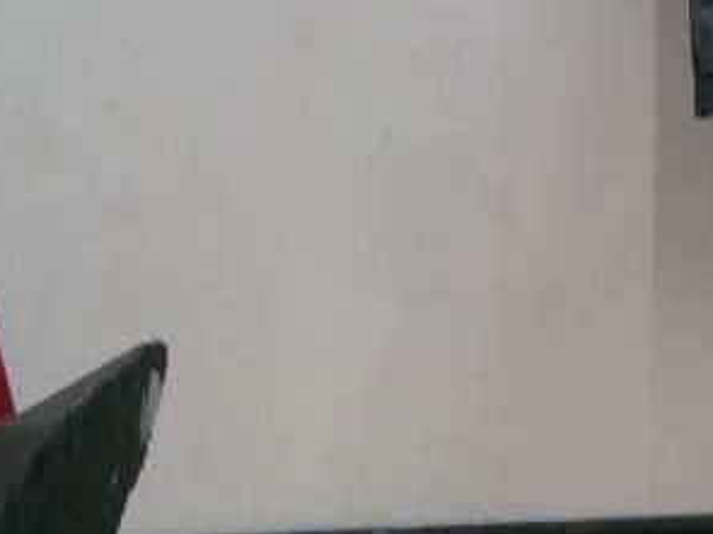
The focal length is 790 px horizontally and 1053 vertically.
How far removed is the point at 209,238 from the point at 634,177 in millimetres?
257

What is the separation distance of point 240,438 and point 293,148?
0.160m

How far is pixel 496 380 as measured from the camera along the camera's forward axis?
0.505m

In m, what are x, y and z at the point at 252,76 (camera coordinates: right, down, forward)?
(-0.058, -0.080, 0.458)

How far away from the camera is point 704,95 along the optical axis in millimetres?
370

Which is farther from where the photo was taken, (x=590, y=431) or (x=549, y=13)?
(x=590, y=431)

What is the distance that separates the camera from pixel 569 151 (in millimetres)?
455

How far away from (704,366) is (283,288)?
27.1 centimetres

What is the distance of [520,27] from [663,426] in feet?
0.725

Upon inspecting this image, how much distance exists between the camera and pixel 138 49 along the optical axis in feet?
1.506

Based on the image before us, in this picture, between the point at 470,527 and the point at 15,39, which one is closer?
the point at 15,39

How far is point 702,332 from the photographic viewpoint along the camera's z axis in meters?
0.481

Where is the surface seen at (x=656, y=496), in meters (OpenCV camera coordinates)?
(0.209, 0.119, 0.522)

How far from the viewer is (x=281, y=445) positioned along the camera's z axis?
0.536 m

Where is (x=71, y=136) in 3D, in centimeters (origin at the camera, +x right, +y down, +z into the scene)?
(-16.6, -5.6, 47.8)

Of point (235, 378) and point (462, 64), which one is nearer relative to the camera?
point (462, 64)

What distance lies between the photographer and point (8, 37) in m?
0.462

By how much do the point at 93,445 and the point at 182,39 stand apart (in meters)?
0.375

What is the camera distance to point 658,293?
476mm

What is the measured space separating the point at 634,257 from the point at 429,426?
0.156 m

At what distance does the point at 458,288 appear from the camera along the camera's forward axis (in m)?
0.488
